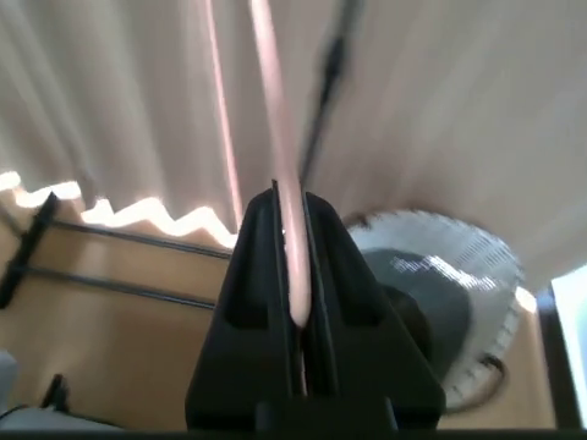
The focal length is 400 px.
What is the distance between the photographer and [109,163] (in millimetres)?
1040

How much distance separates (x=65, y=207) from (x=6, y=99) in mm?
392

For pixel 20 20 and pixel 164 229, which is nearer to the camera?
pixel 20 20

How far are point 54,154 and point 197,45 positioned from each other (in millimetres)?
571

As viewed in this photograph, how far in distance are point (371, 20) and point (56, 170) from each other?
91.7 centimetres

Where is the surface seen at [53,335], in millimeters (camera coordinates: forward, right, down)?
(994, -636, 306)

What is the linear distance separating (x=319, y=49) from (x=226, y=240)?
0.653 m

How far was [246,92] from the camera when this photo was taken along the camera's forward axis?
0.782 meters

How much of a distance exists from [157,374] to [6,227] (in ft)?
2.028

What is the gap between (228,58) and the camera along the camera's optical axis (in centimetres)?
71.3

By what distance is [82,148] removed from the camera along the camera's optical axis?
98.3 cm

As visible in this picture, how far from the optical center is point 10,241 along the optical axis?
1066mm

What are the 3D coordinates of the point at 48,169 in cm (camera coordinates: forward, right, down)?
(106.2, -69.3, -14.4)

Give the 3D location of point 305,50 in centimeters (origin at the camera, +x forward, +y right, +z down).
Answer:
(70.3, 1.9, -29.9)

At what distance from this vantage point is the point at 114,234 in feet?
3.675

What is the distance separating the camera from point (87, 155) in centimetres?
101.5

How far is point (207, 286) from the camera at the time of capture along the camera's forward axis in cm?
111.1

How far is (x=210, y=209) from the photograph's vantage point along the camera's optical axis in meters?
1.205

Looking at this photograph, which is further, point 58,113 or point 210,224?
point 210,224

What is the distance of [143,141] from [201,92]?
242 millimetres

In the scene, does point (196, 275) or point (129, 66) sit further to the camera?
point (196, 275)
